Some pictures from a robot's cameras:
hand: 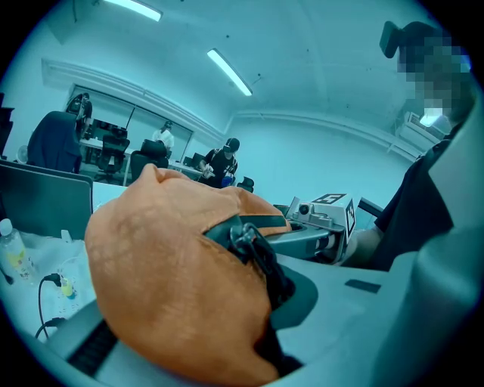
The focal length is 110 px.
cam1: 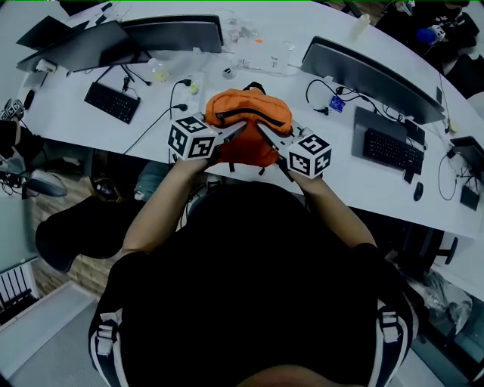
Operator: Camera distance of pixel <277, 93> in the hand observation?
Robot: 2.1 metres
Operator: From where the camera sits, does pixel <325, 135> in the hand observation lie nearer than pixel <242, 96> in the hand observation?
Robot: Yes
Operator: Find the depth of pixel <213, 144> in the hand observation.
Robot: 3.4 metres
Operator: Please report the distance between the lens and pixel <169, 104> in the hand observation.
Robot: 1.9 metres
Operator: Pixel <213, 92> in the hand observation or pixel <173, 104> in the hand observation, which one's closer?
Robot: Pixel <173, 104> in the hand observation
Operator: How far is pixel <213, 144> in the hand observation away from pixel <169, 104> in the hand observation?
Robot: 1.7 metres
